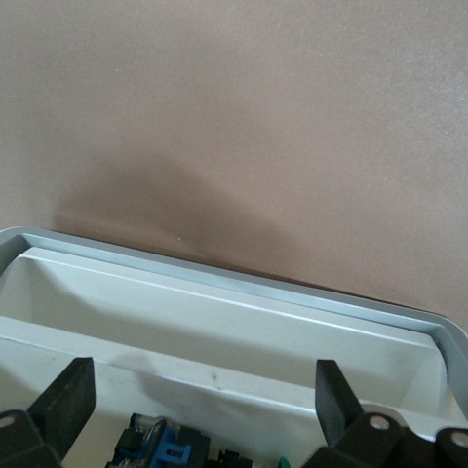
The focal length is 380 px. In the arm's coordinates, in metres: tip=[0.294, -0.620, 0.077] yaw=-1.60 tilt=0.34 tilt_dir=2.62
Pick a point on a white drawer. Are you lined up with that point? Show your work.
White drawer: at (207, 322)
Where the gripper would land: (205, 381)
Offset right in the image ≈ -0.013 m
Offset up in the image ≈ -0.011 m, ignoring height (the point only appears above the landing spot because of the viewpoint)
Image right, in the arm's axes = (cos(yaw), sin(yaw)) = (cos(-1.60), sin(-1.60)) = (-0.029, -1.000)
Image up, in the arm's axes = (-sin(yaw), cos(yaw)) = (1.000, -0.029)
Move = offset right × image right + offset up × image up = -0.013 × (-0.029, -1.000) + (-0.011) × (1.000, -0.029) = (-0.011, 0.013) m
New position = tip + move = (0.294, -0.620) + (-0.011, 0.013) = (0.283, -0.607) m
Length of the move = √((-0.011)² + 0.013²) = 0.017 m
Lined up (within 0.02 m)? 0.017 < 0.02, so yes
